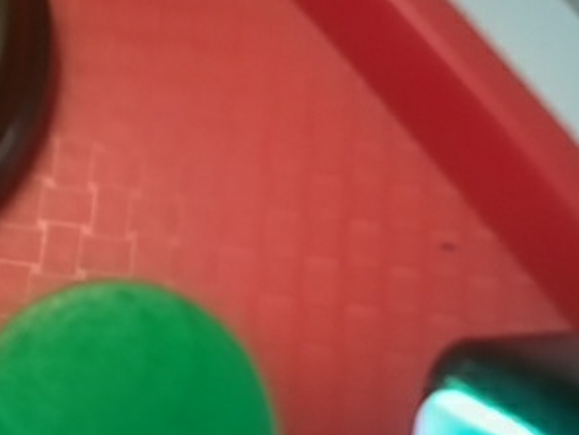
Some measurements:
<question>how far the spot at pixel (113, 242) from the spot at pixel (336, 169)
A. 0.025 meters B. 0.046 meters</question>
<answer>B</answer>
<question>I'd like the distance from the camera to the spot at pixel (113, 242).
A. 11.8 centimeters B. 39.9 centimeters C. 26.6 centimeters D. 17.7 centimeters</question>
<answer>A</answer>
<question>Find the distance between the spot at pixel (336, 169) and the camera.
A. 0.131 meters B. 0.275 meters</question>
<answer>A</answer>
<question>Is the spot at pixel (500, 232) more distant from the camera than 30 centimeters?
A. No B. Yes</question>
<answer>A</answer>
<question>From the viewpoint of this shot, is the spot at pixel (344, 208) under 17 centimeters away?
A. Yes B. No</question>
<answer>A</answer>
